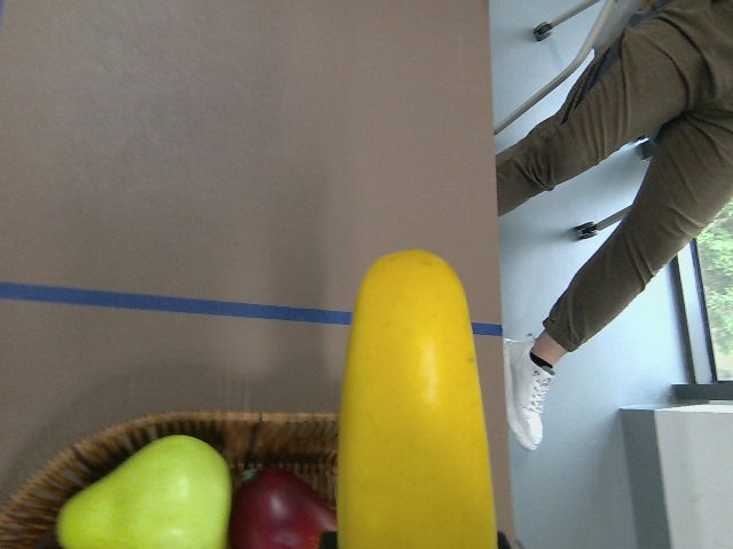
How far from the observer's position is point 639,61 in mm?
951

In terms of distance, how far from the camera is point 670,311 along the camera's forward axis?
1.537 metres

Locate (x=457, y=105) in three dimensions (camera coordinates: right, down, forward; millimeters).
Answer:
(86, -159, 501)

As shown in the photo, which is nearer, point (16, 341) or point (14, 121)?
point (16, 341)

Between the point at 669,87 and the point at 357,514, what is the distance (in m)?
1.065

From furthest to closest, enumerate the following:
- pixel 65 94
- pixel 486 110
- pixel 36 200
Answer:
pixel 486 110 → pixel 65 94 → pixel 36 200

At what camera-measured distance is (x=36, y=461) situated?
360mm

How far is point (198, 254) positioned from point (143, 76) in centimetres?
16.5

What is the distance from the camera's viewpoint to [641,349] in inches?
58.36

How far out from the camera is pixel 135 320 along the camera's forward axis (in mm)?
396

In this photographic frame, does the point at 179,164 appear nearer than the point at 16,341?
No

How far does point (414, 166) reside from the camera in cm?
47.5

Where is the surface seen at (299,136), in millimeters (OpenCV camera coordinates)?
(-59, -119, 460)

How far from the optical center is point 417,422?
0.399ft

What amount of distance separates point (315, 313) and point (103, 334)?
157mm

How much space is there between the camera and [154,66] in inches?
17.72

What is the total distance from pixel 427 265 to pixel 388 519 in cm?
7.0

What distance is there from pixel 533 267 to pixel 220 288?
1.211 metres

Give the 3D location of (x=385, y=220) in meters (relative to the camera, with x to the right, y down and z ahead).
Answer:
(0.016, -0.045, 0.456)

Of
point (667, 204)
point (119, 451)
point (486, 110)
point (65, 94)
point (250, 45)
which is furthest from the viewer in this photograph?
point (667, 204)

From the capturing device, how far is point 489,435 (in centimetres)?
42.3

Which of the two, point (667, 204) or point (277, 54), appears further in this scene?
point (667, 204)

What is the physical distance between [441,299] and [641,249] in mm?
1085
